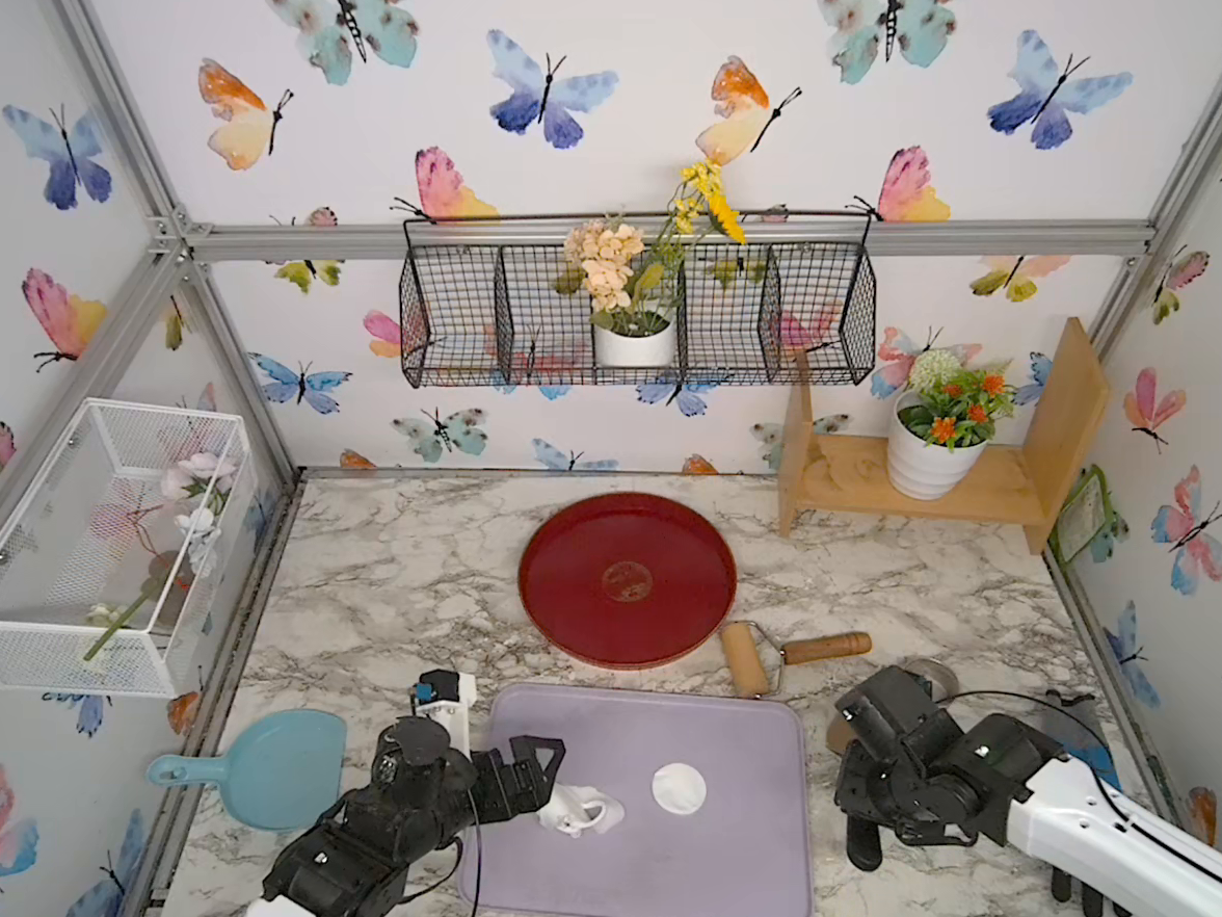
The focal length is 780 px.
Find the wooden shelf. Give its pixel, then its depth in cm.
(849, 477), 113.0 cm
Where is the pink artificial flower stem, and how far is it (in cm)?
(206, 474), 77.2 cm
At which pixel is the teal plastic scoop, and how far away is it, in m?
(275, 770), 0.921 m
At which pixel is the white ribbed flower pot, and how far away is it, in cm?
(919, 470), 105.9 cm
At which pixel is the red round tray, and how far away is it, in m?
(623, 579), 1.105 m
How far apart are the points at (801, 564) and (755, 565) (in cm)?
6.6
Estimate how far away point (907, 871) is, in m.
0.855
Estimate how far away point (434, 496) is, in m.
1.212
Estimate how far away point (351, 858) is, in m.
0.596
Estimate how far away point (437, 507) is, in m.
1.195
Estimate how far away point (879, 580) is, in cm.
110.5
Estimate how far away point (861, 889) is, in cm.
84.6
